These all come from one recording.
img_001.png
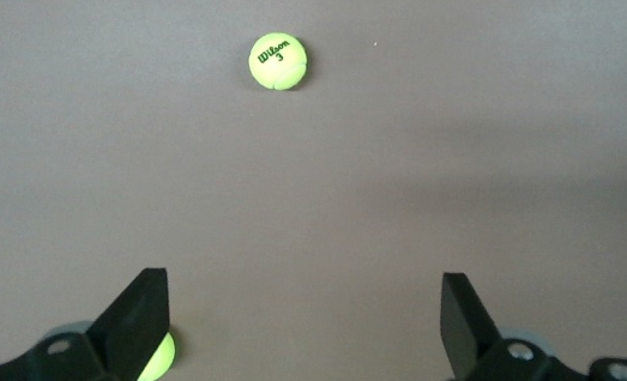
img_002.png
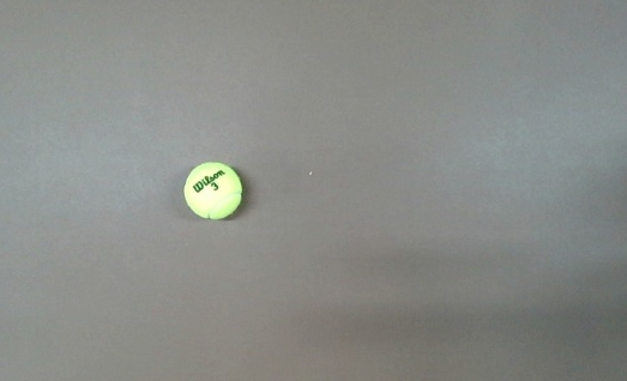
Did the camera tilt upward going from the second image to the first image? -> No
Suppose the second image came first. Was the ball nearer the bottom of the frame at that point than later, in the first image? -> Yes
